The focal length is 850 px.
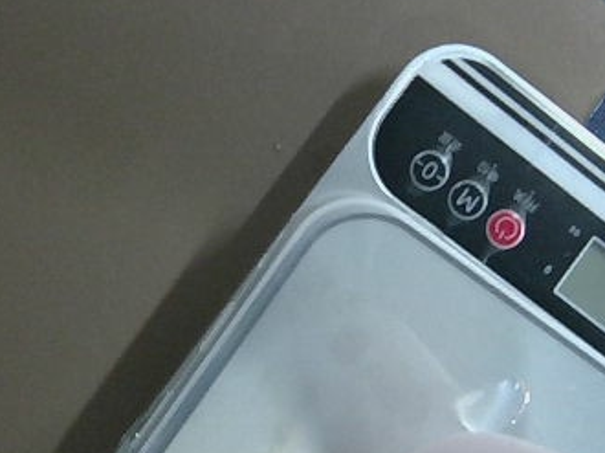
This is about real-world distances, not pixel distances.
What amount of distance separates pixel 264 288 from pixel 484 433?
7.6 centimetres

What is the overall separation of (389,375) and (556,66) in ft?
0.38

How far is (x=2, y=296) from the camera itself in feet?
0.84

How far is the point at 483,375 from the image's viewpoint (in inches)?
9.52

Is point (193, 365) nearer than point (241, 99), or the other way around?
point (193, 365)

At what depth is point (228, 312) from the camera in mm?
240

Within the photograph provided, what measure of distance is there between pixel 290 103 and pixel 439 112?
4.6 cm

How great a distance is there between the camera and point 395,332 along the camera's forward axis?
23.8 centimetres

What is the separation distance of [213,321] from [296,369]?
0.03 meters

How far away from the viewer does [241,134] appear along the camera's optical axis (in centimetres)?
26.2

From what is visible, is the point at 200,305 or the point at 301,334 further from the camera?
the point at 200,305

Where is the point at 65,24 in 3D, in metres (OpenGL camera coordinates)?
(-0.070, 0.060, -0.253)

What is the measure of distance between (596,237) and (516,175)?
1.25 inches

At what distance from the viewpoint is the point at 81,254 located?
258 millimetres

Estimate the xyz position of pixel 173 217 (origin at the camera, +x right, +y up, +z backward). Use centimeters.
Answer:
(-3.9, 0.3, -26.1)

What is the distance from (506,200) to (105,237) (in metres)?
0.12

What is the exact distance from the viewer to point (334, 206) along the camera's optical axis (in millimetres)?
233

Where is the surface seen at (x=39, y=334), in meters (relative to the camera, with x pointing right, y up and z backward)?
(-0.079, -0.033, -0.258)

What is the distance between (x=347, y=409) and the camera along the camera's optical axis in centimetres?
23.9

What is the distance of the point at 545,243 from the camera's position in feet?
0.83

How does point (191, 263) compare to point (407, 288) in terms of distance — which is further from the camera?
point (191, 263)
